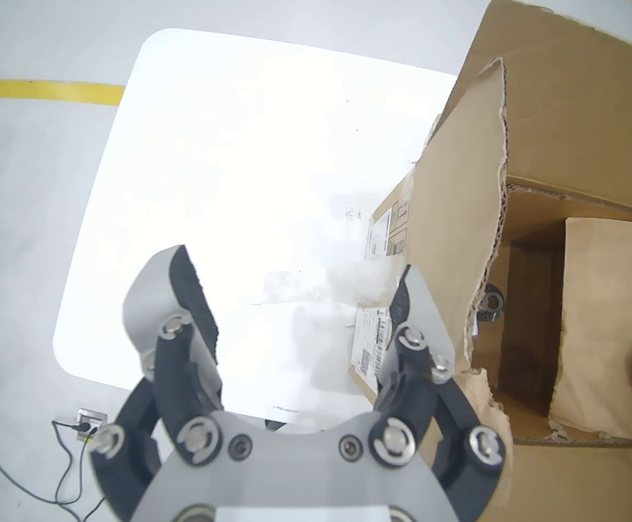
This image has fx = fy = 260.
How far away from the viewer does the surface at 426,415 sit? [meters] 0.071 m.
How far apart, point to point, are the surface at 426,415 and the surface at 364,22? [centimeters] 156.6 cm.
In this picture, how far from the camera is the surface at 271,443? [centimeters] 5.8 cm.
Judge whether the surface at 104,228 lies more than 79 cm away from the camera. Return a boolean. False
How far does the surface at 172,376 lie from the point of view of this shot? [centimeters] 7.3 cm.
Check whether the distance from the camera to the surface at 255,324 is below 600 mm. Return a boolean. True
